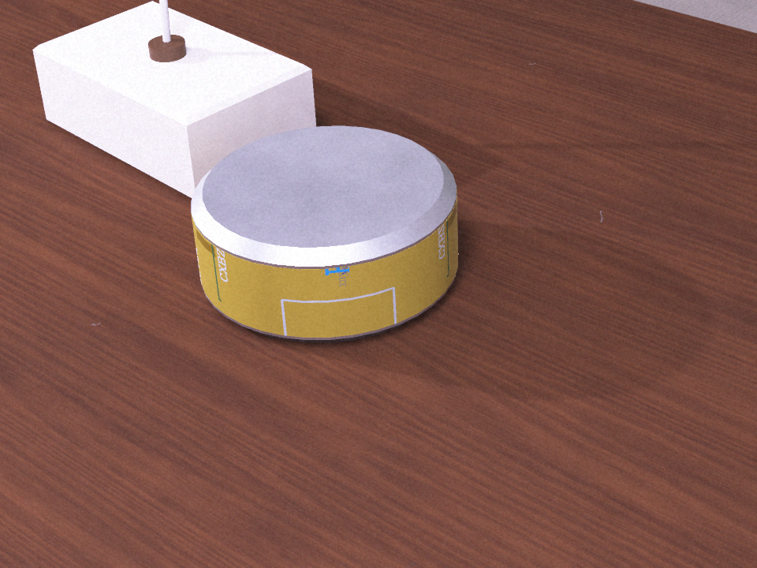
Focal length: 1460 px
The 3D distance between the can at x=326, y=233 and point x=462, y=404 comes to 66 millimeters.
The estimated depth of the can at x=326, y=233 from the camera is 439 millimeters.
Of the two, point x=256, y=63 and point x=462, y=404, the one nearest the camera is point x=462, y=404.
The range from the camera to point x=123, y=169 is 551 millimeters.
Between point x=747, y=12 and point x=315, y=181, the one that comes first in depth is point x=315, y=181.
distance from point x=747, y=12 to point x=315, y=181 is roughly 2348 millimeters
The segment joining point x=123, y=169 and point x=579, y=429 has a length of 223 millimeters.
